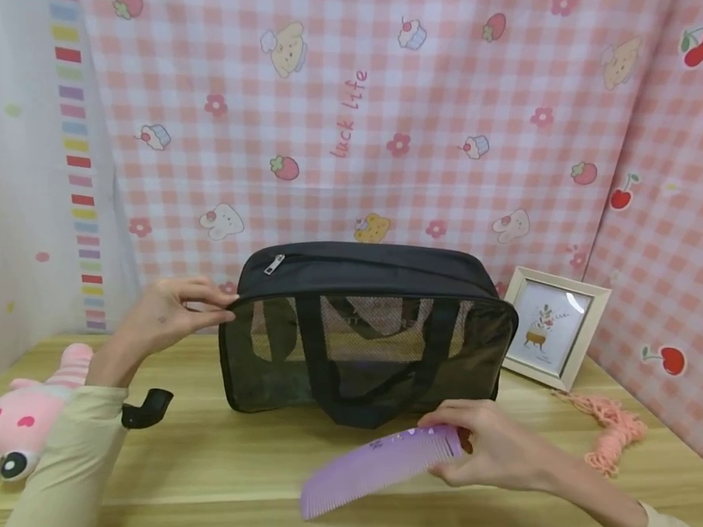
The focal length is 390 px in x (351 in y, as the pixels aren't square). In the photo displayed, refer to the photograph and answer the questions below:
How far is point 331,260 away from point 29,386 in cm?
44.6

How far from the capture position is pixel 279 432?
54.2 cm

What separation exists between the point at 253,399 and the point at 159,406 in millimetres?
155

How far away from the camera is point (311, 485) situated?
17.00 inches

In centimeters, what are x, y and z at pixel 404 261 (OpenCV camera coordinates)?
(6.5, -0.3, 48.0)

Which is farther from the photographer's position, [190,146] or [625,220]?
[625,220]

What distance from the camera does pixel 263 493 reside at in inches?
17.52

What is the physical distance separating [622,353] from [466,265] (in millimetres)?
377

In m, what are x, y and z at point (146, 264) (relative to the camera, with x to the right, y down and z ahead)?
(-0.359, 0.001, 0.668)

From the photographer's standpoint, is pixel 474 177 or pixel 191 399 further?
pixel 474 177

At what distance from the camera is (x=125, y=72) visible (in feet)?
1.755

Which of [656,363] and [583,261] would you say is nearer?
[656,363]

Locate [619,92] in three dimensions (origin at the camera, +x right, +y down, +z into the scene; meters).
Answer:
(0.418, -0.297, 0.619)

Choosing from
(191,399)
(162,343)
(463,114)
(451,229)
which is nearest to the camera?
(162,343)

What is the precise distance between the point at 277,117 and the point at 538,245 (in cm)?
52.4

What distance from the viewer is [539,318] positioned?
664mm

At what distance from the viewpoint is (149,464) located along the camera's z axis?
473mm

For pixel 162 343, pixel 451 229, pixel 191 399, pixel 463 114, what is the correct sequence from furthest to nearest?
pixel 451 229 > pixel 463 114 > pixel 191 399 > pixel 162 343

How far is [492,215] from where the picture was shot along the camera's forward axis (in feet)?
2.259

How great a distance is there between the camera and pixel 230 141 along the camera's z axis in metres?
0.593

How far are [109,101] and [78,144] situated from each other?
3.75 inches

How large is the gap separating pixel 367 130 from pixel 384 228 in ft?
0.618

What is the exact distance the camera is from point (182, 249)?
0.665 metres
